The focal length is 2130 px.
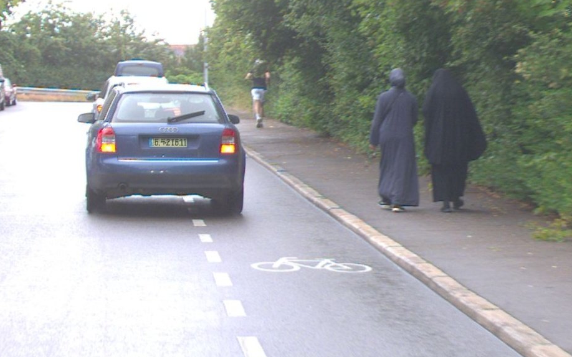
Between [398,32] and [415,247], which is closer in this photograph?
[415,247]

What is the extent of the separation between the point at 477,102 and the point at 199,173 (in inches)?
125

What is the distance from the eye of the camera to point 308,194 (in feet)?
88.5

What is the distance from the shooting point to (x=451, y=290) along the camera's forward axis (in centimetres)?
1547

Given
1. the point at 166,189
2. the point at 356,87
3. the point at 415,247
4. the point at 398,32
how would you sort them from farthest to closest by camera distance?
the point at 356,87, the point at 398,32, the point at 166,189, the point at 415,247

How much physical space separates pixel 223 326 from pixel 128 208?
10465 mm

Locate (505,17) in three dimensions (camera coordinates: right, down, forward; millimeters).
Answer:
(2352, -1712, 22784)

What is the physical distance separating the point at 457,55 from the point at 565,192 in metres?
7.43

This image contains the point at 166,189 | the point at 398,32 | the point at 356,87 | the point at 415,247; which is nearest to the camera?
the point at 415,247

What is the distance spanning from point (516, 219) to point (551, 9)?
2214mm

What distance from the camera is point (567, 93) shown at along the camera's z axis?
66.8 ft

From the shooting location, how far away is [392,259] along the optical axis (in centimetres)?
1832

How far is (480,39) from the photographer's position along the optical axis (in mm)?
25903

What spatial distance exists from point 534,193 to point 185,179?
3.89 metres

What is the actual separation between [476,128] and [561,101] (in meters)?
0.96

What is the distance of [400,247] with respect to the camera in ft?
61.4

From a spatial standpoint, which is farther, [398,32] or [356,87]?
[356,87]

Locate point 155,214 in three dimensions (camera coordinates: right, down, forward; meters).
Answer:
(-1.39, 0.39, 22.79)

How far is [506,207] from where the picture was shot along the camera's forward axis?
921 inches

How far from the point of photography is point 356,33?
36.7 metres

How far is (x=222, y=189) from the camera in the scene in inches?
878

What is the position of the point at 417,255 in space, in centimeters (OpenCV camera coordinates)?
(110, 64, 1775)

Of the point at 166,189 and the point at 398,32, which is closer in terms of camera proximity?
the point at 166,189
